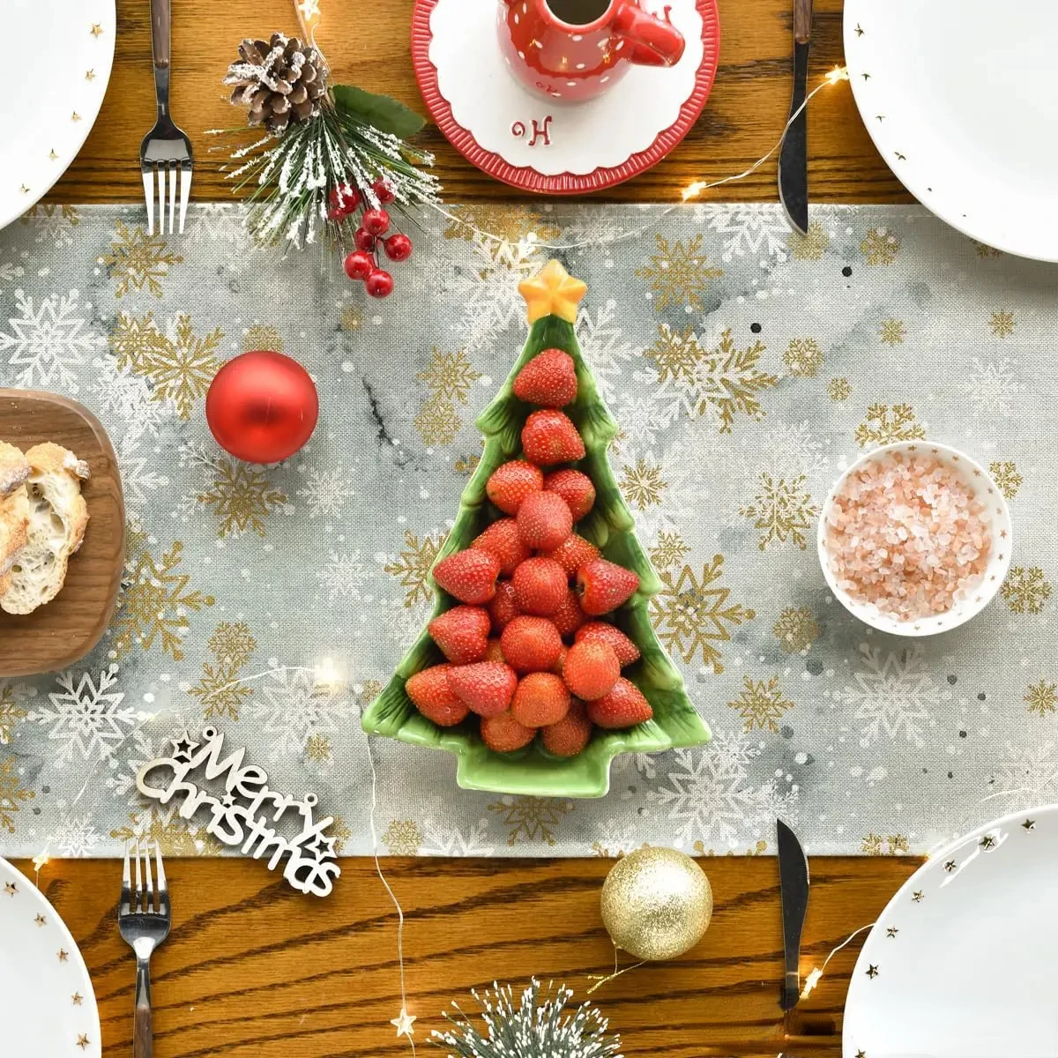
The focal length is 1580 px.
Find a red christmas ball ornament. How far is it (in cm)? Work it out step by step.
Position in the image: (261, 406)
Edges: (212, 432), (311, 381)
Size in the image = sqrt((311 - 212)**2 + (432 - 381)**2) = 111 px
Real size ~ 5.6 cm
Depth = focal length * real size / size in the image = 1580 * 5.6 / 111 = 79.7 cm
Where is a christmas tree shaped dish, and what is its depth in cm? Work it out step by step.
Position in the image: (613, 549)
Edges: (545, 794), (557, 265)
Size in the image = sqrt((557 - 545)**2 + (794 - 265)**2) = 529 px
Real size ~ 26.1 cm
Depth = focal length * real size / size in the image = 1580 * 26.1 / 529 = 78.0 cm
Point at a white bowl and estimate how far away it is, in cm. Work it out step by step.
Position in the image: (989, 515)
Edges: (892, 634), (968, 456)
Size in the image = sqrt((968 - 892)**2 + (634 - 456)**2) = 194 px
Real size ~ 10.0 cm
Depth = focal length * real size / size in the image = 1580 * 10.0 / 194 = 81.4 cm
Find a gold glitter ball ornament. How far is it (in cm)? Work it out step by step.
Position in the image: (656, 904)
Edges: (635, 957), (677, 852)
Size in the image = sqrt((677 - 635)**2 + (957 - 852)**2) = 113 px
Real size ~ 5.6 cm
Depth = focal length * real size / size in the image = 1580 * 5.6 / 113 = 78.3 cm
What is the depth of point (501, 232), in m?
0.839
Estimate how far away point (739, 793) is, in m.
0.839
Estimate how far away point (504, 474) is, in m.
0.765
